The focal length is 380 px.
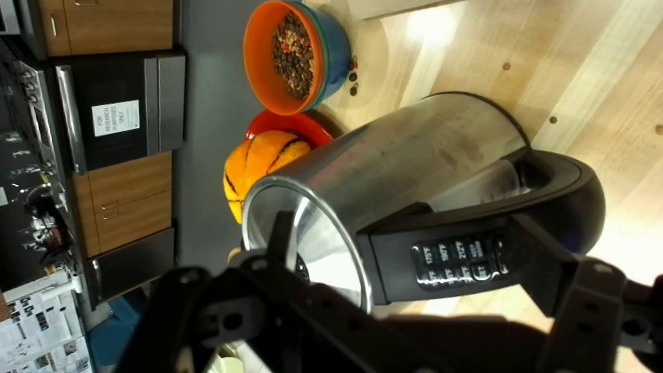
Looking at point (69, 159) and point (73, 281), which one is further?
point (73, 281)

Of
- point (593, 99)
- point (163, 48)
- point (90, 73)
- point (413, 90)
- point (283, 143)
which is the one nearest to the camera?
point (593, 99)

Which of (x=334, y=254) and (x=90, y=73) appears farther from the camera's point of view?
(x=90, y=73)

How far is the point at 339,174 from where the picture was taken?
0.235 metres

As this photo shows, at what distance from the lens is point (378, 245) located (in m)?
0.200

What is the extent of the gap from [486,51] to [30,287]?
185.13 inches

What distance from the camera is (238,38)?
236.4 cm

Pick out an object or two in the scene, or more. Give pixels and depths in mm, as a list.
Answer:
- kettle [430, 140]: 282 mm

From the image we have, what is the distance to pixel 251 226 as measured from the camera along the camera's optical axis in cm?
27.1

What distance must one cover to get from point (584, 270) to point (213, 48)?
282.8 centimetres

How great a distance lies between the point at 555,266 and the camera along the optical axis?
0.415 ft

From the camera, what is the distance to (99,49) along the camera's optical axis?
255.1 cm

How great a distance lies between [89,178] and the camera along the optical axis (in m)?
3.003

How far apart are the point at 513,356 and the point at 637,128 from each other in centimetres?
28.5

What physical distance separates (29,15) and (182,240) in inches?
93.25

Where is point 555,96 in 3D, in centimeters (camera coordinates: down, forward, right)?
(-7.5, 31.7, 18.6)

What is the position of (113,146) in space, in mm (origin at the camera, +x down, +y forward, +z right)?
(-316, 2983, -1716)

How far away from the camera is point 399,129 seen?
0.946 feet
